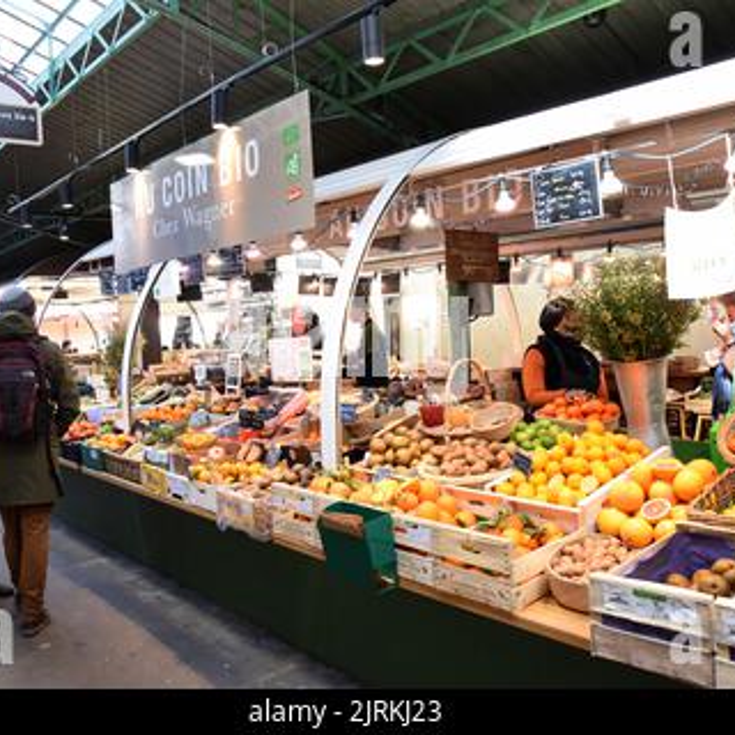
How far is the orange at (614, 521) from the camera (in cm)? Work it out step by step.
Edge pixels: (617, 509), (602, 533)
Actual size ~ 9.8 cm
Size in pixels = sqrt((617 - 602)**2 + (533 - 509)**2) = 28 px
Focal length ~ 700 px
Distance = focal length * actual size / size in pixels = 700 * 9.8 / 28 = 245.0 cm
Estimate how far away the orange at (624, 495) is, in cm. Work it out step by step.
Edge pixels: (610, 489), (643, 505)
Actual size ~ 12.9 cm
Size in pixels = sqrt((643 - 610)**2 + (505 - 489)**2) = 37 px
Distance = focal length * actual size / size in pixels = 700 * 12.9 / 37 = 244.1 cm
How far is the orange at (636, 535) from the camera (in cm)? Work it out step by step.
Edge pixels: (619, 533), (654, 533)
Actual size ~ 11.5 cm
Size in pixels = 654 - 619 = 35 px
Distance = focal length * actual size / size in pixels = 700 * 11.5 / 35 = 230.0 cm
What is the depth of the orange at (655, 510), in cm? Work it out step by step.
Edge pixels: (639, 511), (671, 511)
Actual size ~ 10.8 cm
Size in pixels = 671 - 639 = 32 px
Distance = focal length * actual size / size in pixels = 700 * 10.8 / 32 = 236.3 cm
